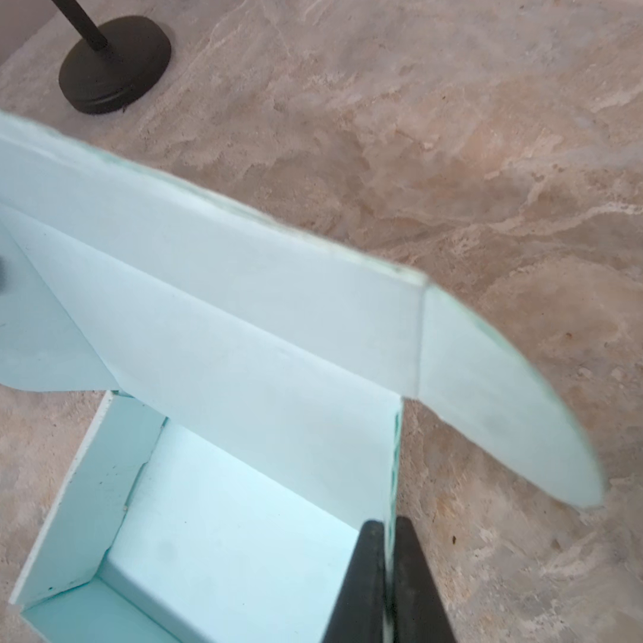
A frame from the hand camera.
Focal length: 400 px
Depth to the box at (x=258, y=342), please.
114 millimeters.
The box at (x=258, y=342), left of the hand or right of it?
Left.
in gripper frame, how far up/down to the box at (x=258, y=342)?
Up 30 millimeters.
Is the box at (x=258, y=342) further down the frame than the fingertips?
No.
